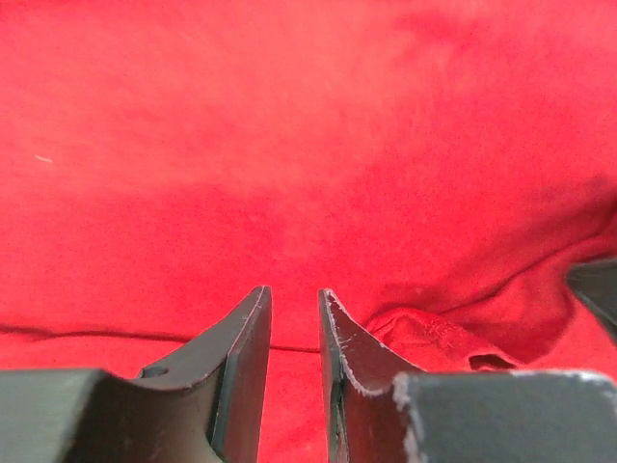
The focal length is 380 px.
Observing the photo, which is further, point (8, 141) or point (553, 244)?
point (553, 244)

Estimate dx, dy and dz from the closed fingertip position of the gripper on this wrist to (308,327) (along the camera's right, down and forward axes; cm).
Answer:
(0.5, 2.8, 6.3)

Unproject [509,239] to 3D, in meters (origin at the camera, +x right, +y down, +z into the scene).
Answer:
(0.112, 0.003, 0.214)

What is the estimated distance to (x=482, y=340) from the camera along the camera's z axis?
203 millimetres

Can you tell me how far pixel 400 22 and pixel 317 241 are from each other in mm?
126

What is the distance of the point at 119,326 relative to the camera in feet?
0.672

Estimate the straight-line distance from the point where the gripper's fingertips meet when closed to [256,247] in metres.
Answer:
0.064

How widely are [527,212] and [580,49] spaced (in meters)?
0.094

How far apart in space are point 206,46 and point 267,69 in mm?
34

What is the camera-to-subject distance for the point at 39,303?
0.661 feet

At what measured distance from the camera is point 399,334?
0.215 meters

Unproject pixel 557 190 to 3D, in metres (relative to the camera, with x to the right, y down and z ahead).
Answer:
(0.139, -0.025, 0.213)

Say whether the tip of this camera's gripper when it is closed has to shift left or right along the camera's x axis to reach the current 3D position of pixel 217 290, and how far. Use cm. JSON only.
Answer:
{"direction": "left", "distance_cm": 4.5}

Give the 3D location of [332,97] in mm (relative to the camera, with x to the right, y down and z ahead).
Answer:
(9, -73, 201)

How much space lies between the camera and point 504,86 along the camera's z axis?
206mm

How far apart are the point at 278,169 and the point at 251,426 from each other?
0.133 metres

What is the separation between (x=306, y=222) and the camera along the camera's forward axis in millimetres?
206

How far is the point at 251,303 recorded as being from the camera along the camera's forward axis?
0.125 m

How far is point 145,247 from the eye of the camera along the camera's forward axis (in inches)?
7.96

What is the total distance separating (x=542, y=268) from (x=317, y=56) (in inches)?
6.81

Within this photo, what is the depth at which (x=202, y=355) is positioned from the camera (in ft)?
0.273

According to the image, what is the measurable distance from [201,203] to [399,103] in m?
0.120

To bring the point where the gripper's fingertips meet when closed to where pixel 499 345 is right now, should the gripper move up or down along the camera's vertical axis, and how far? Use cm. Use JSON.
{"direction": "down", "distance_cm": 3.9}
